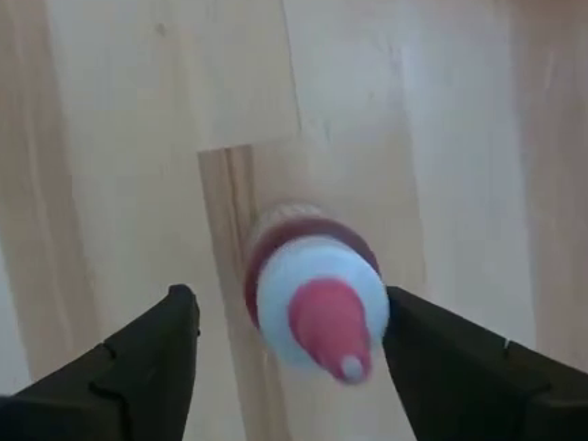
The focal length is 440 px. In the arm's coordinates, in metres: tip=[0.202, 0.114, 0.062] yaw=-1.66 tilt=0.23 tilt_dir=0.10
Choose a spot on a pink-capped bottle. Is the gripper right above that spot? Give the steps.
Pink-capped bottle: pixel (313, 299)
Where the gripper would land: (291, 304)
Gap right in the picture ≈ 0.003 m
Gap up in the picture ≈ 0.008 m
Picture right, in the arm's axes = (cos(yaw), sin(yaw)) = (cos(-1.66), sin(-1.66)) = (-0.089, -0.996)
Picture up, in the arm's axes = (-sin(yaw), cos(yaw)) = (0.996, -0.089)
Move = gap right × picture right + gap up × picture up = 0.003 × (-0.089, -0.996) + 0.008 × (0.996, -0.089) = (0.008, -0.004) m
Target = tip + move = (0.202, 0.114) + (0.008, -0.004) = (0.210, 0.110) m
Length of the move = √(0.008² + (-0.004)²) = 0.009 m
Lined up (within 0.02 m)? 0.009 < 0.02, so yes
